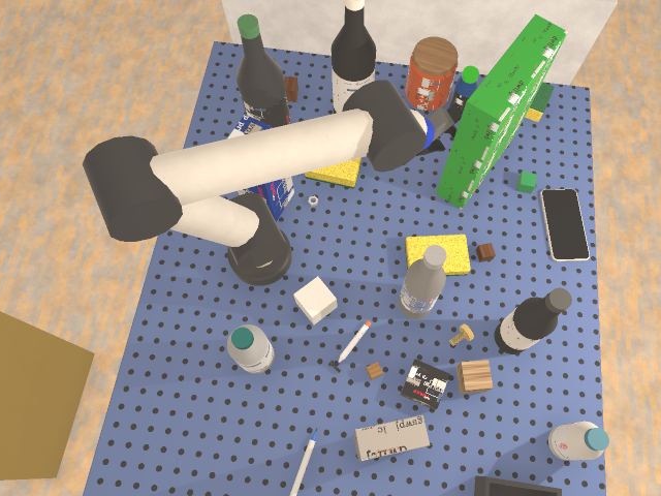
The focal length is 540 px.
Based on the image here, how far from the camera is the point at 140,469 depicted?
85.5 cm

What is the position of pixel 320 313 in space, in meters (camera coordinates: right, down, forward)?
(-0.016, 0.108, 0.899)

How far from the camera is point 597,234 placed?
6.379 ft

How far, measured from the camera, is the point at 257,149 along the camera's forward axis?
0.650 meters

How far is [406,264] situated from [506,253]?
18.5cm

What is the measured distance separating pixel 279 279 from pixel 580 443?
54.0cm

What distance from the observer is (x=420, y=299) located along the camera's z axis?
0.818 meters

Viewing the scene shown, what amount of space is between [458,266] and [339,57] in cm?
40.5

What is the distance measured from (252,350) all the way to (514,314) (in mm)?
394

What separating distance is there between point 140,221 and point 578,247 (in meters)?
0.744

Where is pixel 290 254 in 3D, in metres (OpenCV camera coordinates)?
(-0.069, 0.012, 0.952)

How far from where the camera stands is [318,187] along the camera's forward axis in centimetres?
102.8

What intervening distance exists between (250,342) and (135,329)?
26.3 centimetres

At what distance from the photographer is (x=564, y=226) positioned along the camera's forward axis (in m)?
0.976

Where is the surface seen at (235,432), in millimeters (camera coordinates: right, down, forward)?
(-148, 290, 870)

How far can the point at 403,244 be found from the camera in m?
0.981

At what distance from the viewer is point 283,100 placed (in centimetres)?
93.2

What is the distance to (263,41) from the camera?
4.289 ft
